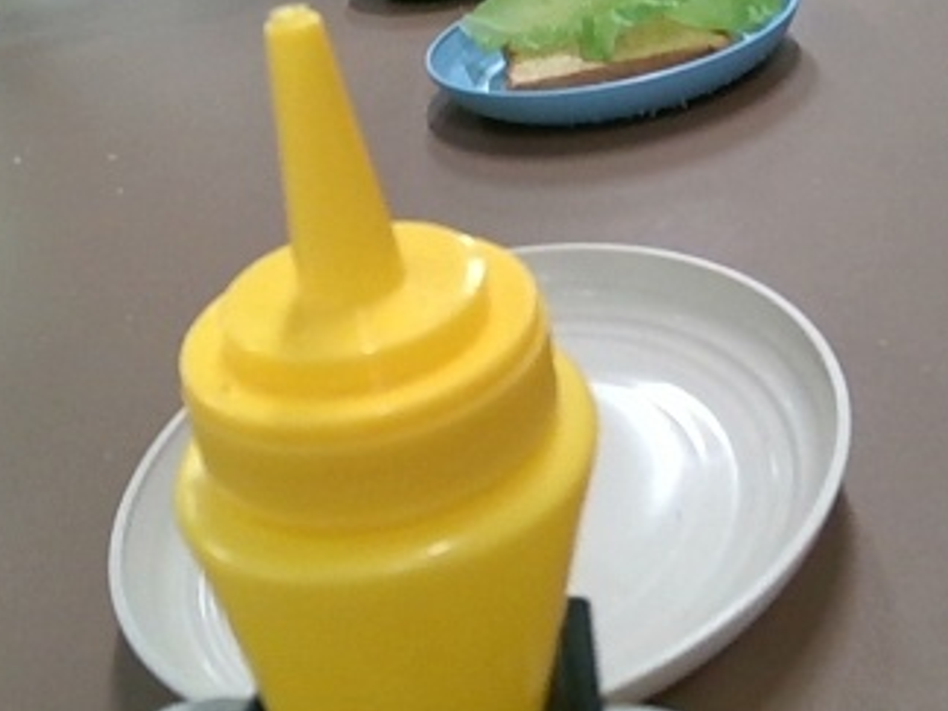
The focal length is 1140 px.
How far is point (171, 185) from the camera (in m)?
0.590
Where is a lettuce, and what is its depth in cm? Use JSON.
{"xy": [574, 4], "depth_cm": 59.8}
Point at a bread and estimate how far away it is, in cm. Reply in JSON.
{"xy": [648, 48], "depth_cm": 56.2}
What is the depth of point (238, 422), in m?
0.094
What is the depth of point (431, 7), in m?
0.788
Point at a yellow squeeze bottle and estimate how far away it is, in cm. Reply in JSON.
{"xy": [381, 481], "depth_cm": 9.3}
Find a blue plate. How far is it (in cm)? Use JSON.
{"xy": [472, 71], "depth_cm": 59.5}
